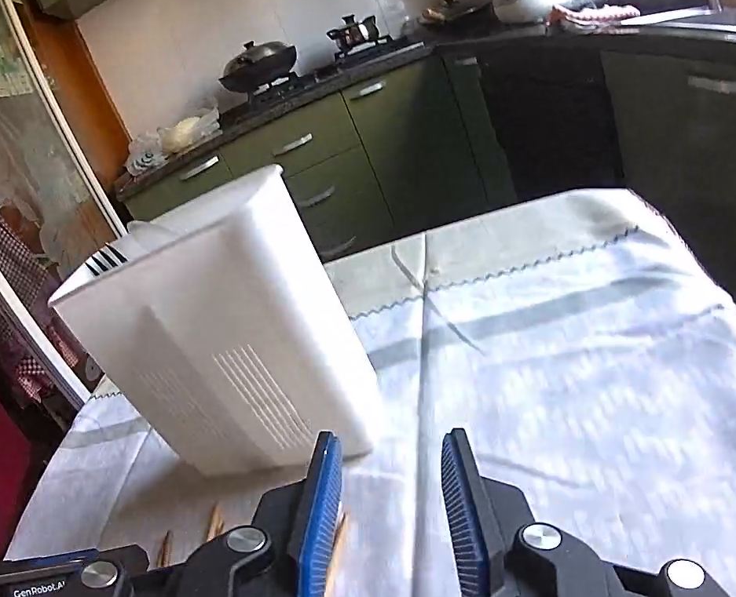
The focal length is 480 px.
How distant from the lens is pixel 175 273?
0.667 feet

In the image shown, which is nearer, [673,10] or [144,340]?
[144,340]

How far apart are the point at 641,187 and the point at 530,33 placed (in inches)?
19.08

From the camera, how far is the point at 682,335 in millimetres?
241

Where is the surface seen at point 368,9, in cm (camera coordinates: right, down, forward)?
(-1.1, -134.0, 195.6)

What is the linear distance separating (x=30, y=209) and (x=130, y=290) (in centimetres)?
110.7

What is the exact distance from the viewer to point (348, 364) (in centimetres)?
25.5

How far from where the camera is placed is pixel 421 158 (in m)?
1.793

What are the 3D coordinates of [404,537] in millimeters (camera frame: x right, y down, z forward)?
(17, 115, 214)

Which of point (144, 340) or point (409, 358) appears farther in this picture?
point (409, 358)

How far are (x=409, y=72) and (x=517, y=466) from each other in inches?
66.01

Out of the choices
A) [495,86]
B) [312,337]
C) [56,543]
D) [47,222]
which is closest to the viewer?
[312,337]

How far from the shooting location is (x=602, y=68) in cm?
85.9

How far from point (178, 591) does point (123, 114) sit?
7.638 feet

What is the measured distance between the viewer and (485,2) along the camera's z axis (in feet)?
5.523

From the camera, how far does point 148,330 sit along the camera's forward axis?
225mm

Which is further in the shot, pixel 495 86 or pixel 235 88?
pixel 235 88

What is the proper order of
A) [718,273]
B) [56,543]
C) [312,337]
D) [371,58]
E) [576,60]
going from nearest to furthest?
[312,337] → [56,543] → [718,273] → [576,60] → [371,58]

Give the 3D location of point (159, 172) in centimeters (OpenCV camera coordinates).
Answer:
(-74.3, -46.0, 158.2)

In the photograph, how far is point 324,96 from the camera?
5.287 ft

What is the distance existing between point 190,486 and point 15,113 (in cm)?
134.0

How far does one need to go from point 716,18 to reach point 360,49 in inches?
54.41

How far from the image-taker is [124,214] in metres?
1.614
